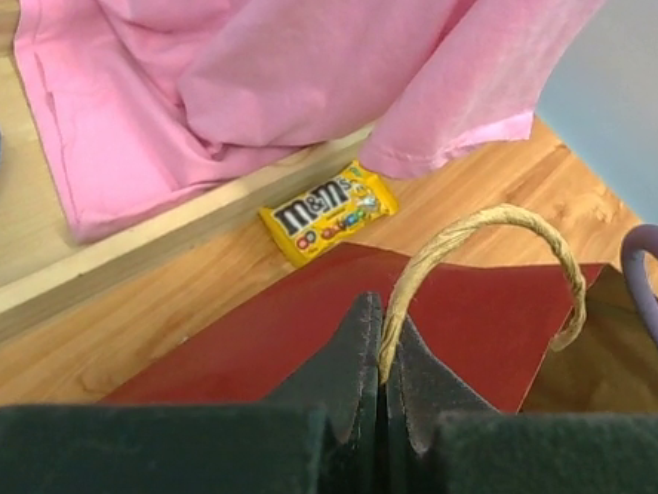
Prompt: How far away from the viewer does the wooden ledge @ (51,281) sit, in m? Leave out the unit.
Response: 0.381

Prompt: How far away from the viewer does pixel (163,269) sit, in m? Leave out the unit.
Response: 0.465

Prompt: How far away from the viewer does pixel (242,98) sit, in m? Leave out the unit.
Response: 0.466

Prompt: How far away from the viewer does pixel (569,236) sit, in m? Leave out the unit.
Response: 0.639

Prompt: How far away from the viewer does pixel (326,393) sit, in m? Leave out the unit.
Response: 0.085

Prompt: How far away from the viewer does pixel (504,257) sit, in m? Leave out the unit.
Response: 0.590

